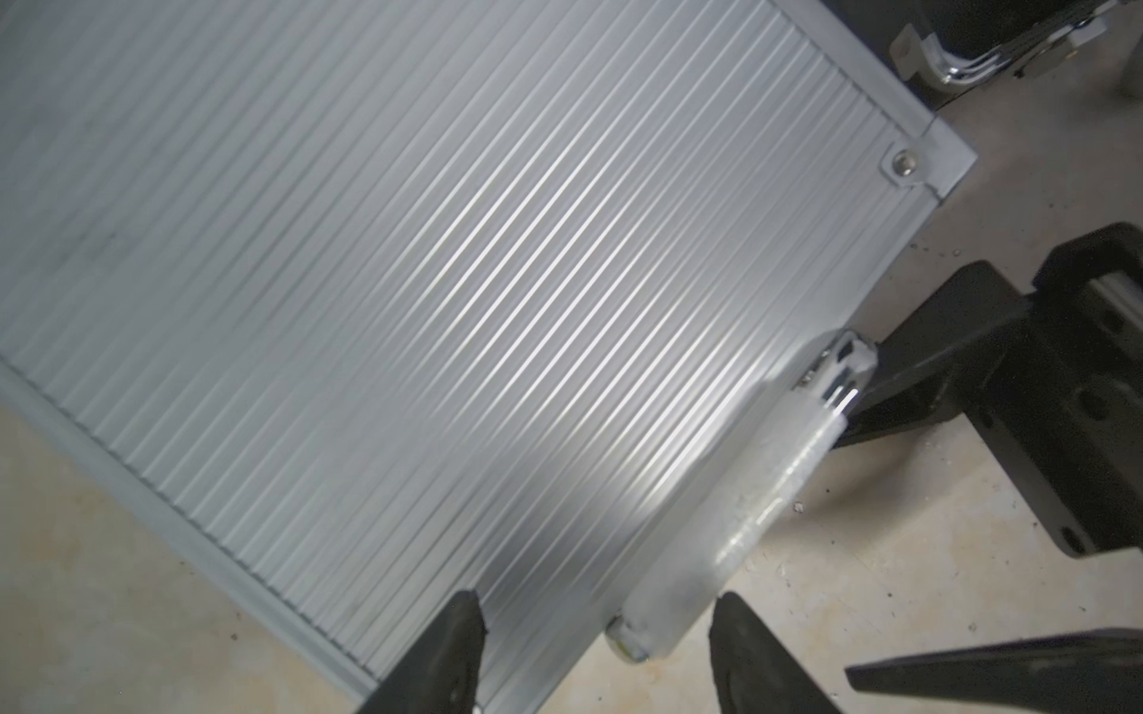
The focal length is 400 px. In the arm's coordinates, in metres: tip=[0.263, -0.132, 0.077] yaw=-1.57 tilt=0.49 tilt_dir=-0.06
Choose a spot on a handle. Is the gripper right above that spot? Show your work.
Handle: pixel (742, 495)
Spot straight below the gripper: (585, 600)
Offset right in the picture ≈ 0.036 m
Offset up in the picture ≈ 0.025 m
Picture right, in the arm's axes = (cos(yaw), sin(yaw)) = (cos(-1.57), sin(-1.57)) = (0.001, -1.000)
Picture up, in the arm's axes = (-sin(yaw), cos(yaw)) = (1.000, 0.001)
Move = offset right * picture right + offset up * picture up = 0.036 * (0.001, -1.000) + 0.025 * (1.000, 0.001) = (0.025, -0.036) m
Goal = tip + move = (0.263, -0.132) + (0.025, -0.036) = (0.288, -0.168) m
Distance to move = sqrt(0.025^2 + (-0.036)^2) = 0.044 m
Lined up (within 0.02 m)? 0.044 >= 0.02, so no
